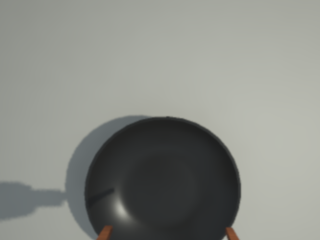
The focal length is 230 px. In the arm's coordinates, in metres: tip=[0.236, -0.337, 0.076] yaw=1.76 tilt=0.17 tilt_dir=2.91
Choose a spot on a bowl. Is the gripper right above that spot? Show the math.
Bowl: at (162, 191)
Going straight down, the gripper lands at: (163, 185)
Gap right in the image: about 0.000 m
Gap up in the image: about -0.007 m
Image right, in the arm's axes = (cos(yaw), sin(yaw)) = (cos(1.76), sin(1.76)) = (-0.188, 0.982)
Image up, in the arm's axes = (-sin(yaw), cos(yaw)) = (-0.982, -0.188)
Move = gap right * image right + gap up * image up = 0.000 * (-0.188, 0.982) + (-0.007) * (-0.982, -0.188) = (0.007, 0.001) m
Target = tip + move = (0.236, -0.337) + (0.007, 0.001) = (0.243, -0.336) m
Distance to move = sqrt(0.007^2 + 0.001^2) = 0.007 m
Lined up (within 0.02 m)? 0.007 < 0.02, so yes
